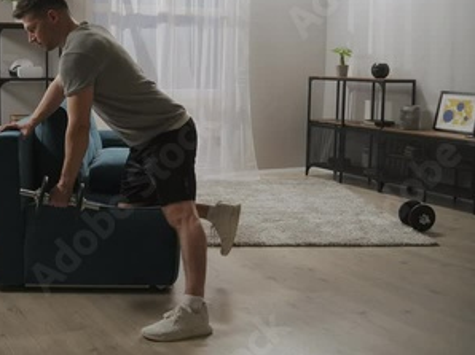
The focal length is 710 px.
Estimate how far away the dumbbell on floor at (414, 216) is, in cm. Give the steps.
Edge pixels: (399, 206), (434, 223)
Real size ≈ 22.2 cm
Apparent size = sqrt((434 - 399)^2 + (223 - 206)^2) = 39 px
Depth = focal length * real size / apparent size = 710 * 22.2 / 39 = 404.2 cm
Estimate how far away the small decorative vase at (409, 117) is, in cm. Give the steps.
Edge pixels: (410, 105), (410, 130)
Real size ≈ 18.2 cm
Apparent size = 130 - 105 = 25 px
Depth = focal length * real size / apparent size = 710 * 18.2 / 25 = 516.9 cm
